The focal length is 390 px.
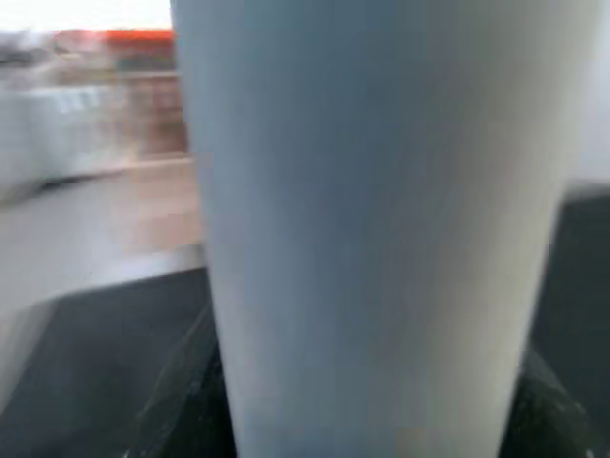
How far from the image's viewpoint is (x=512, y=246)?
1.87 inches

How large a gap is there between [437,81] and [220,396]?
0.056 meters

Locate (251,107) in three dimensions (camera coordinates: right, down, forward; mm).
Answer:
(-6, -13, 43)

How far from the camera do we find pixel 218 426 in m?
0.063

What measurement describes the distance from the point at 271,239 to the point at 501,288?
0.101ft

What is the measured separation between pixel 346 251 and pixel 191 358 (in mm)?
36

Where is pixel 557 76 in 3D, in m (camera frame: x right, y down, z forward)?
(0.027, -0.015, 0.040)

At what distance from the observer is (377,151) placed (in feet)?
0.135

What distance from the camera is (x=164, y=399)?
60mm

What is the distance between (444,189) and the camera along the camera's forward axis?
0.139 ft

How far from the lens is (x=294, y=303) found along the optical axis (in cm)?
5.2

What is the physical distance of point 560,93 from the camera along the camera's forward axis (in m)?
0.041

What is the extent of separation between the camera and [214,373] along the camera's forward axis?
63mm

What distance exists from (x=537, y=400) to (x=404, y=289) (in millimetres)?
34

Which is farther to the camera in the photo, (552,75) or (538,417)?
(538,417)
